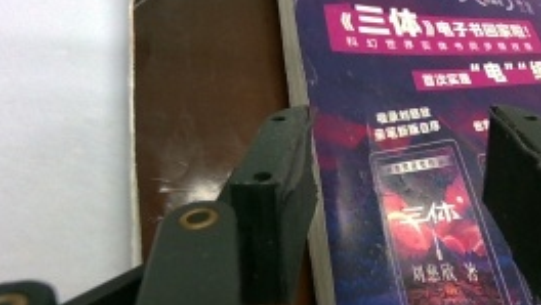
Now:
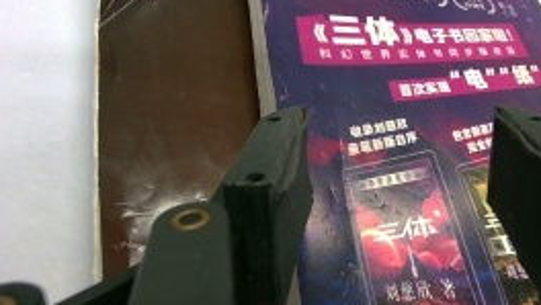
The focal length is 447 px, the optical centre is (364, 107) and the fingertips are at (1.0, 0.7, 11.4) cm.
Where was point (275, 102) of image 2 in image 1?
[305, 85]
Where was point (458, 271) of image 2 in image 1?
[480, 256]
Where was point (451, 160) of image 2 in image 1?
[473, 150]
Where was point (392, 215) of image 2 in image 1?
[417, 200]
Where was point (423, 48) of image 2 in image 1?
[444, 40]
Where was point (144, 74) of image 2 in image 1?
[176, 56]
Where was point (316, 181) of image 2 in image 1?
[345, 164]
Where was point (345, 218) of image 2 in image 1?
[372, 200]
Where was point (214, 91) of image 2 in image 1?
[242, 74]
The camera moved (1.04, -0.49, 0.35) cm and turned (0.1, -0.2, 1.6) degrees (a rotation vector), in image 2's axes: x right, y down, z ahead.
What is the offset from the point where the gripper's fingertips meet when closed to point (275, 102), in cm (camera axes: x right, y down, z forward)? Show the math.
Same point in image 1: (305, 85)
Lens distortion: small
Corrected for the turn = (305, 85) rotated by (-0.1, 0.2, -1.6) degrees = (306, 87)
Disparity in x = 306 − 275 = 31 px
Pixels from centre = 306 − 364 = -58 px
Depth = (focal length × move right − pixels from centre × move ahead) ÷ disparity = (447 × 1.04 − (-58) × 0.35) ÷ 31 = (464.88 − (-20.3)) ÷ 31 = 485.18 ÷ 31 = 15.7 cm
Right of the camera = (x − centre x) × depth ÷ focal length = (275 − 364) × 15.7 ÷ 447 = -3.1 cm
Down from the camera = (y − centre y) × depth ÷ focal length = (102 − 107) × 15.7 ÷ 447 = -0.2 cm
From the fingertips = (right, down, depth) − fingertips = (-3.1, -0.2, 15.7) − (1.0, 0.7, 11.4) = (-4.1, -0.9, 4.3) cm
If I closed now, would that point be between the fingertips? no
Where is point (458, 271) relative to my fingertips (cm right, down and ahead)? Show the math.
Same point in image 1: (480, 256)
Lens distortion: small
Corrected for the turn = (480, 256) rotated by (-0.1, 0.2, -1.6) degrees = (486, 254)
Disparity in x = 486 − 458 = 28 px
Pixels from centre = 486 − 364 = 122 px
Depth = (focal length × move right − pixels from centre × move ahead) ÷ disparity = (447 × 1.04 − 122 × 0.35) ÷ 28 = (464.88 − 42.7) ÷ 28 = 422.18 ÷ 28 = 15.1 cm
Right of the camera = (x − centre x) × depth ÷ focal length = (458 − 364) × 15.1 ÷ 447 = 3.2 cm
Down from the camera = (y − centre y) × depth ÷ focal length = (271 − 107) × 15.1 ÷ 447 = 5.5 cm
From the fingertips = (right, down, depth) − fingertips = (3.2, 5.5, 15.1) − (1.0, 0.7, 11.4) = (2.2, 4.8, 3.7) cm
If I closed now, would that point be between the fingertips? no
